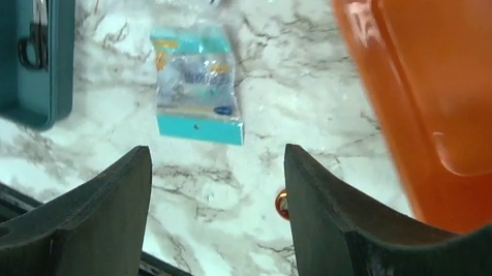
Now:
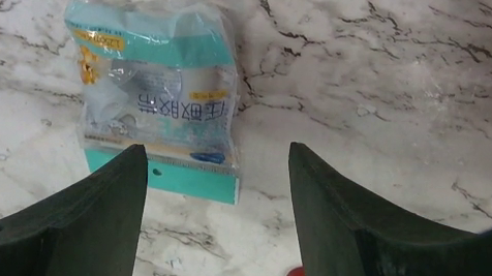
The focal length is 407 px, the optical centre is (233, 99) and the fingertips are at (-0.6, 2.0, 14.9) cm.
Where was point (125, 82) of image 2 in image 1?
[178, 65]
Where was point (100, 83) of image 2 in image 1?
[166, 68]
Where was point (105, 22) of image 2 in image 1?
[168, 34]
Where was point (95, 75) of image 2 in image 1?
[163, 64]
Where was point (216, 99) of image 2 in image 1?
[224, 72]
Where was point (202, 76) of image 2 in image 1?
[216, 60]
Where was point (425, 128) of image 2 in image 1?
[337, 80]
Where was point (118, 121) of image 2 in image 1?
[174, 90]
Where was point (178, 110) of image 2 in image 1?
[204, 79]
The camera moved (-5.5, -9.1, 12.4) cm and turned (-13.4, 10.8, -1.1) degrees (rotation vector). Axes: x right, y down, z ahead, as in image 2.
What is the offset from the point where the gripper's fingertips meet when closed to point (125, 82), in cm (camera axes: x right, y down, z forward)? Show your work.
Match in image 1: (178, 65)
Lens distortion: small
With the camera's turn undone = (178, 65) rotated by (13.4, -10.8, 1.1) degrees = (93, -41)
Disparity in y = -41 − 82 = -123 px
Pixels from centre = -41 − 99 = -140 px
Depth = (focal length × move down − pixels from centre × move ahead) ÷ disparity = (407 × (-9.1) − (-140) × 12.4) ÷ (-123) = (-3703.7 − (-1736)) ÷ (-123) = -1967.7 ÷ (-123) = 16.0 cm
Right of the camera = (x − centre x) × depth ÷ focal length = (125 − 233) × 16.0 ÷ 407 = -4.2 cm
Down from the camera = (y − centre y) × depth ÷ focal length = (82 − 99) × 16.0 ÷ 407 = -0.7 cm
Offset = (right, down, depth) − fingertips = (-4.2, -0.7, 16.0) − (-0.6, 2.0, 14.9) = (-3.6, -2.7, 1.1) cm
Between the fingers? no
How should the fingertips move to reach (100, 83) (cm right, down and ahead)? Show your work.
Match in image 1: (166, 68)
Lens distortion: small
With the camera's turn undone = (166, 68) rotated by (13.4, -10.8, 1.1) degrees = (80, -38)
Disparity in y = -38 − 83 = -121 px
Pixels from centre = -38 − 99 = -137 px
Depth = (focal length × move down − pixels from centre × move ahead) ÷ disparity = (407 × (-9.1) − (-137) × 12.4) ÷ (-121) = (-3703.7 − (-1698.8)) ÷ (-121) = -2004.9 ÷ (-121) = 16.6 cm
Right of the camera = (x − centre x) × depth ÷ focal length = (100 − 233) × 16.6 ÷ 407 = -5.4 cm
Down from the camera = (y − centre y) × depth ÷ focal length = (83 − 99) × 16.6 ÷ 407 = -0.7 cm
Offset = (right, down, depth) − fingertips = (-5.4, -0.7, 16.6) − (-0.6, 2.0, 14.9) = (-4.8, -2.7, 1.7) cm
Between the fingers? no
